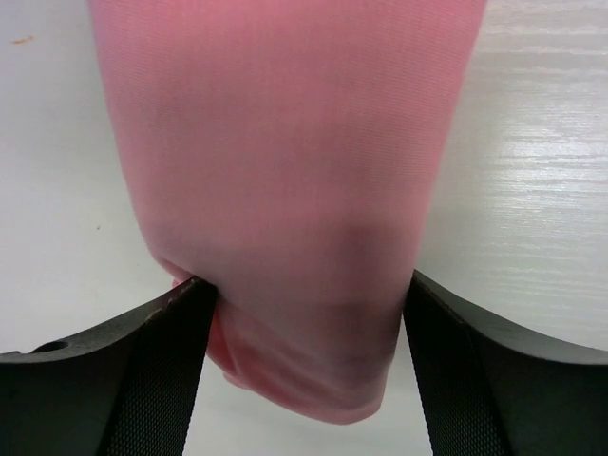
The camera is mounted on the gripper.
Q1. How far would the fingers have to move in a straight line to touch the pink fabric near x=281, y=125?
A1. Roughly 2.8 in.

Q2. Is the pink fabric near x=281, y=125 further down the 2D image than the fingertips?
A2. No.

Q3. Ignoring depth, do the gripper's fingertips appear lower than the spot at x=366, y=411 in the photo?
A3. No.

